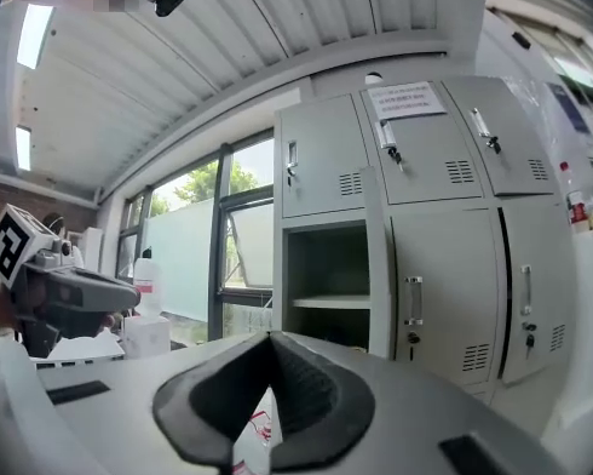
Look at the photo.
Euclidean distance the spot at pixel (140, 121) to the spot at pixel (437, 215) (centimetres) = 271.4
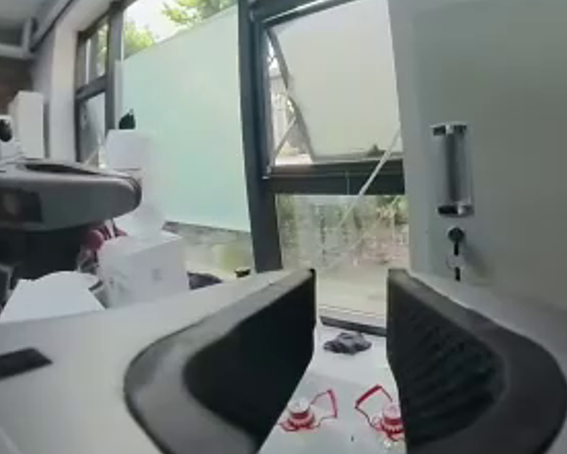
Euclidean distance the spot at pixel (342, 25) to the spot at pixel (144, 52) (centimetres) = 165.9
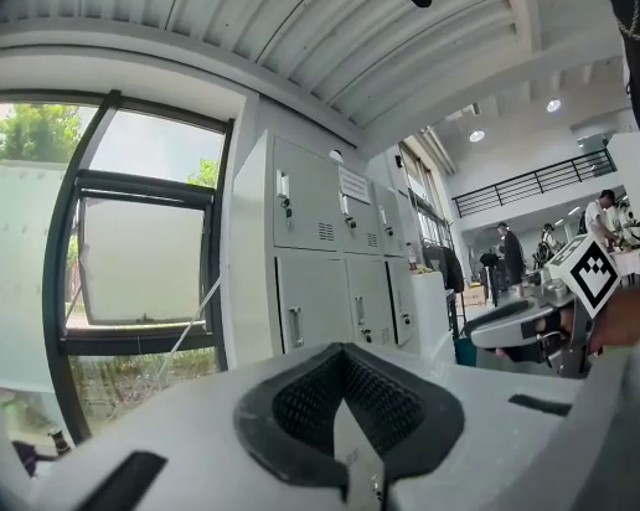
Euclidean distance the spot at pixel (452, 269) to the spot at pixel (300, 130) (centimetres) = 251.8
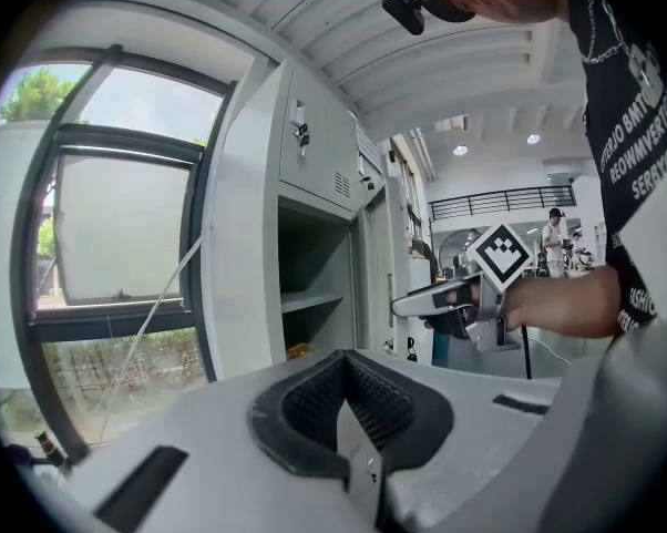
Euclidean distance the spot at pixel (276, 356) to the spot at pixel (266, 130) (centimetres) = 44.0
